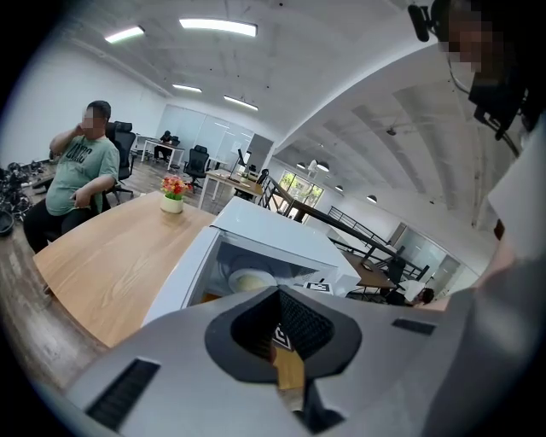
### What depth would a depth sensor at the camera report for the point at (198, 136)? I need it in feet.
12.5 ft

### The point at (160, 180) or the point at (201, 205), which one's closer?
the point at (201, 205)

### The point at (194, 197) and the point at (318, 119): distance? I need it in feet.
9.2 ft

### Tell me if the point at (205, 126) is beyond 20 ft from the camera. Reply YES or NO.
NO

